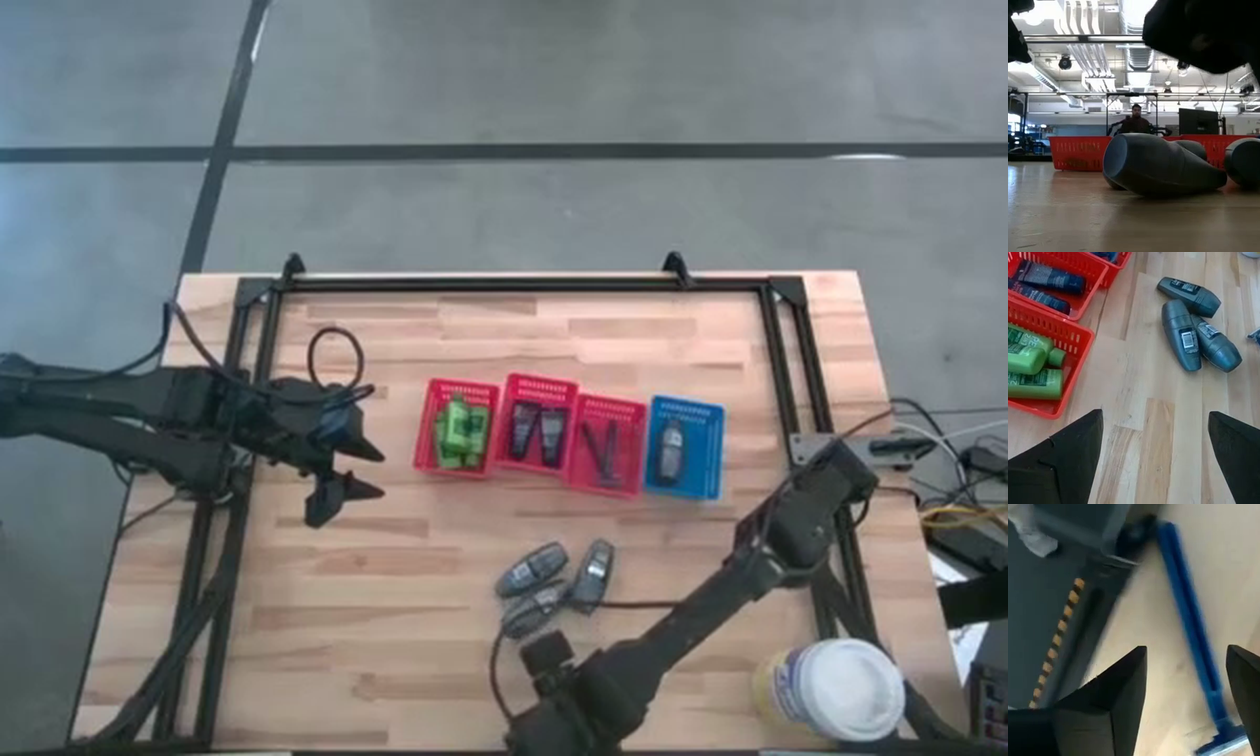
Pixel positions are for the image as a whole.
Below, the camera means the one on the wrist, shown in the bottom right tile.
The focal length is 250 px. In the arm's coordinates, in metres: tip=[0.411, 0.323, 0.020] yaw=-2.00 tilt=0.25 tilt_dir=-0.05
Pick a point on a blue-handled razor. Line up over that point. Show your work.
Blue-handled razor: at (1192, 645)
Going straight down, the gripper lands at: (1193, 653)
Offset right in the picture ~ -0.001 m
Offset up in the picture ~ 0.004 m
Picture right, in the arm's axes = (cos(yaw), sin(yaw)) = (cos(-2.00), sin(-2.00)) = (-0.416, -0.909)
Picture up, in the arm's axes = (-sin(yaw), cos(yaw)) = (0.909, -0.416)
Move = offset right * picture right + offset up * picture up = -0.001 * (-0.416, -0.909) + 0.004 * (0.909, -0.416) = (0.004, -0.001) m
New position = tip + move = (0.411, 0.323) + (0.004, -0.001) = (0.415, 0.322) m
Length of the move = sqrt(0.004**2 + (-0.001)**2) = 0.004 m
Lined up to begin with (within 0.02 m)? 0.004 < 0.02, so yes
